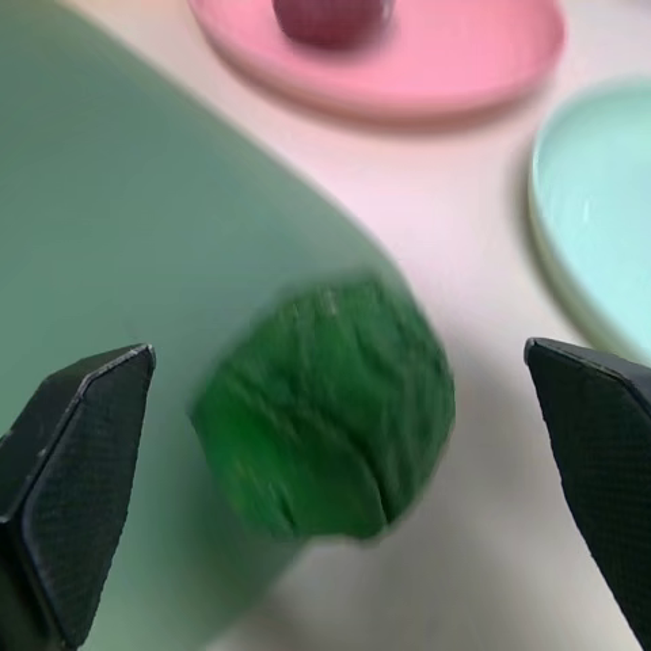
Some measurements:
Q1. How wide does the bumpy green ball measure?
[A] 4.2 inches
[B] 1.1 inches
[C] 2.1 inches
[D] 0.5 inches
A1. C

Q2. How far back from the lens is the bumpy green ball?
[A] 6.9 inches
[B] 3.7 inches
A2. B

